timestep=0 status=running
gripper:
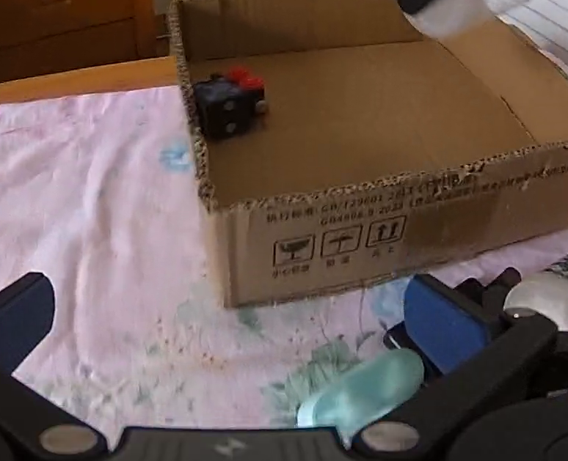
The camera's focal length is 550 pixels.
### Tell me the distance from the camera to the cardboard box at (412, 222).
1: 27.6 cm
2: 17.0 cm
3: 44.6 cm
1

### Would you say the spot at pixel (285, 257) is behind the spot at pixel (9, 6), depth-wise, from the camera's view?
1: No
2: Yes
1

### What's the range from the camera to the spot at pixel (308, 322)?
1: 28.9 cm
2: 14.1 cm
1

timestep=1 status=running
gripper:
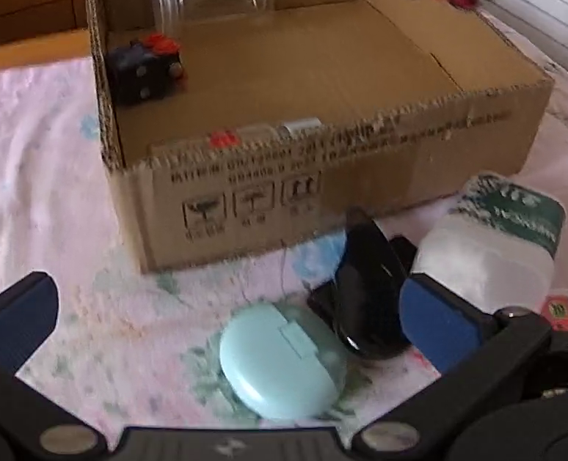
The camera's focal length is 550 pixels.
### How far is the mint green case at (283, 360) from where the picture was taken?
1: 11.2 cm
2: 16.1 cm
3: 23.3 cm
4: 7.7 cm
3

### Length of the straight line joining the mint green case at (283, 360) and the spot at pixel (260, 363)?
1.0 cm

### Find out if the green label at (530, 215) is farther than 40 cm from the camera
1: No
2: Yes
1

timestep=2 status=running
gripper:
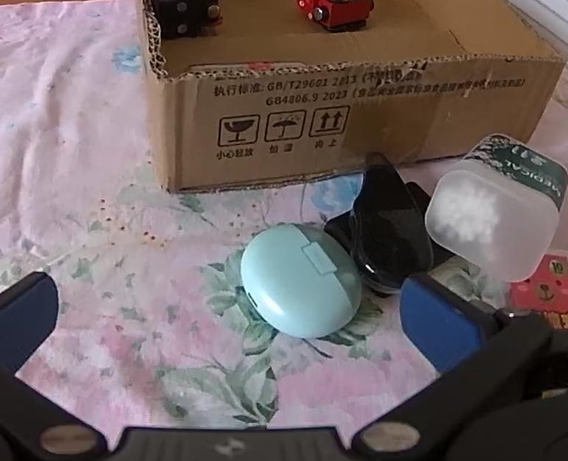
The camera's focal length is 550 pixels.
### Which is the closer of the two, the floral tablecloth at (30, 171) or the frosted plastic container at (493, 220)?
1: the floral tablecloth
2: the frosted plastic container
2

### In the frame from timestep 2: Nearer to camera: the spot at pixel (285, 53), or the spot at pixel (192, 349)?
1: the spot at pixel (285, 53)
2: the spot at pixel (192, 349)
2

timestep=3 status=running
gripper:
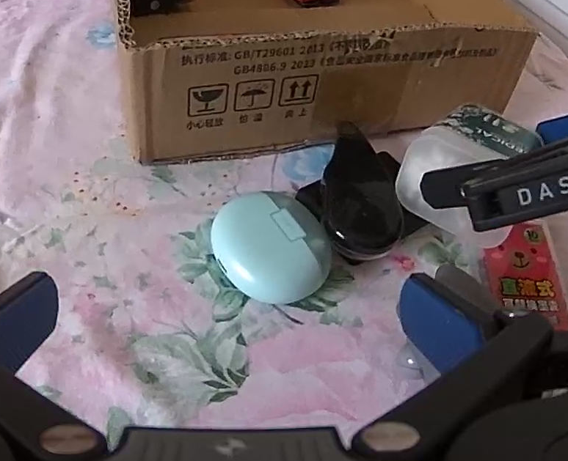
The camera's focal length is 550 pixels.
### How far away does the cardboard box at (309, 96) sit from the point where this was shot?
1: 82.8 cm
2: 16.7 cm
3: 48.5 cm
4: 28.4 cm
4

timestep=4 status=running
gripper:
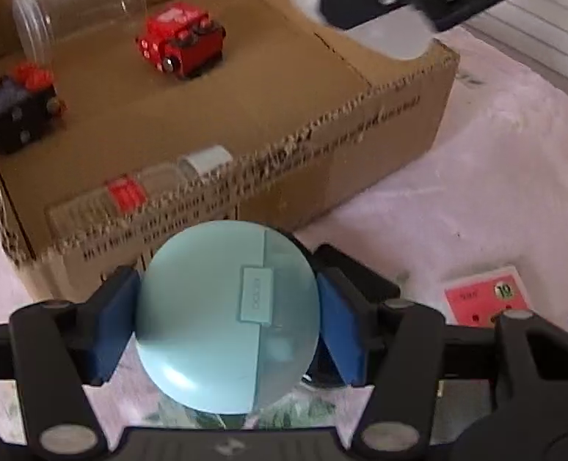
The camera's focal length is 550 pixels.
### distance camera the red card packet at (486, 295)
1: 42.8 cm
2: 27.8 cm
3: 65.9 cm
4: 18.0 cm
2

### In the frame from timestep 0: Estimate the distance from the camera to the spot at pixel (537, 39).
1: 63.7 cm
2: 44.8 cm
1

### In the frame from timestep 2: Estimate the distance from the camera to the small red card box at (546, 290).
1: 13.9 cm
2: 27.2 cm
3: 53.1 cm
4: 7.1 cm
2

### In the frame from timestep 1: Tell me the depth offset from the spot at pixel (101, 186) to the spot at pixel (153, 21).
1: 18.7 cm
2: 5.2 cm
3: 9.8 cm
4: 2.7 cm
3

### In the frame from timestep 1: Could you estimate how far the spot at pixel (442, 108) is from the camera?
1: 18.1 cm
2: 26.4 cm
2

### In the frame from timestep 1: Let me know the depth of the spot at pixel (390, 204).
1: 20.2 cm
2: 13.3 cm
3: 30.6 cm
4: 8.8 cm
3

